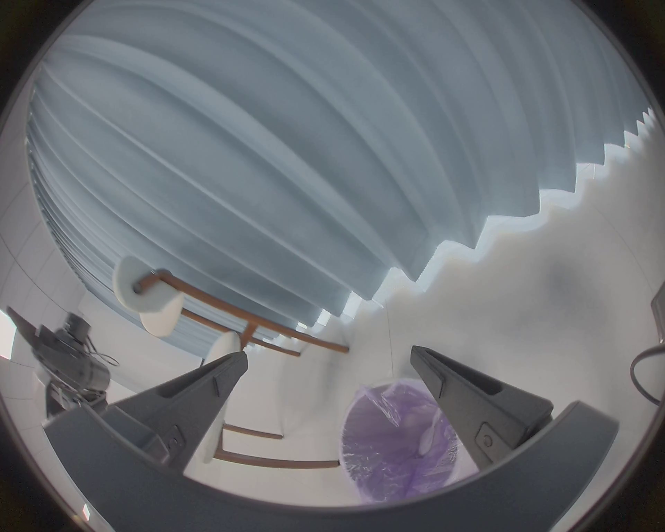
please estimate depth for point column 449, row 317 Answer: 452 millimeters, roughly.
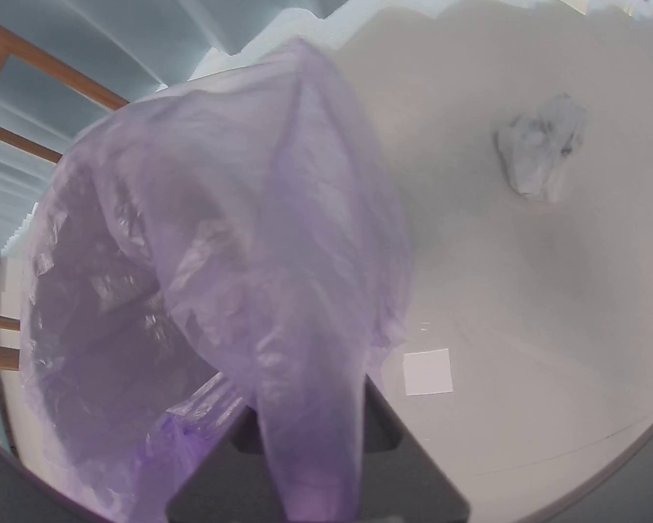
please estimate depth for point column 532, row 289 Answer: 230 millimeters, roughly.
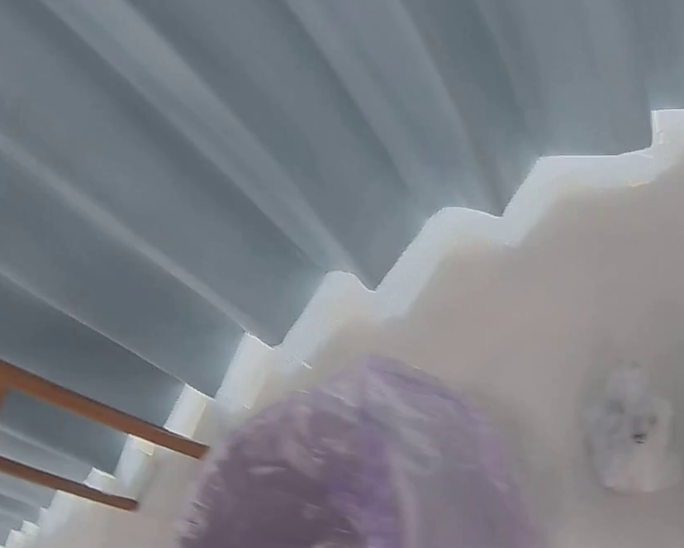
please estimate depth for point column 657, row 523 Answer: 260 millimeters, roughly.
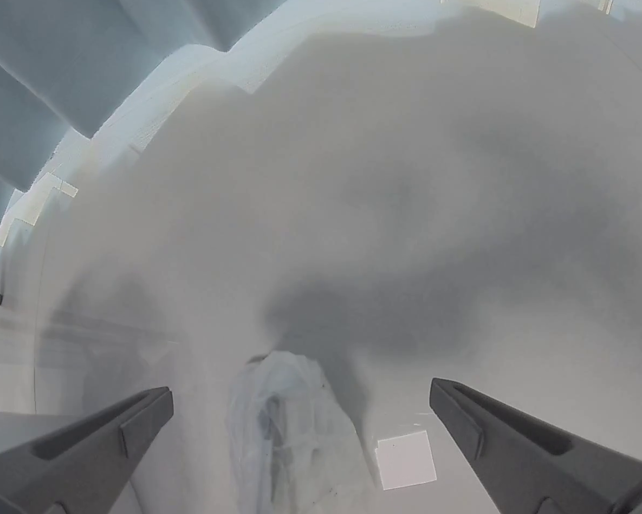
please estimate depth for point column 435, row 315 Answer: 153 millimeters, roughly.
